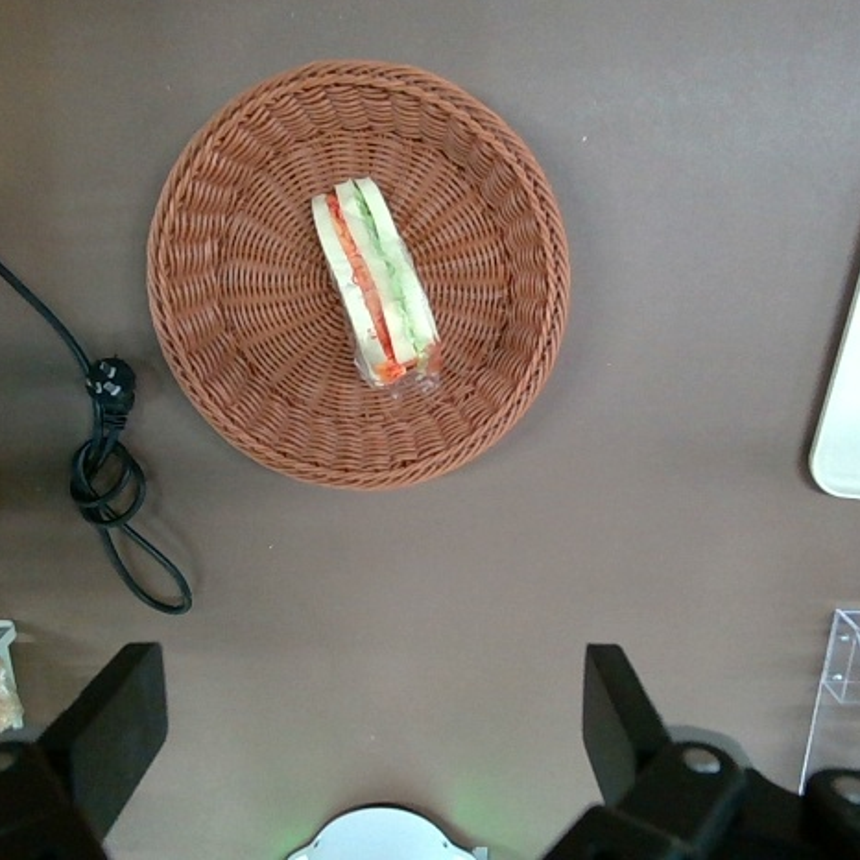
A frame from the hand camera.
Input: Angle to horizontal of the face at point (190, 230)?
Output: ~60°
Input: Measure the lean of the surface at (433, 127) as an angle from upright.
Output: ~27°
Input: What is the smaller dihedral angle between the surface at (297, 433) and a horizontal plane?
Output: ~54°
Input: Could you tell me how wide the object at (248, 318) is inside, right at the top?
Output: ~0.274m
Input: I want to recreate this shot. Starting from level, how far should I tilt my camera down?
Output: ~73°
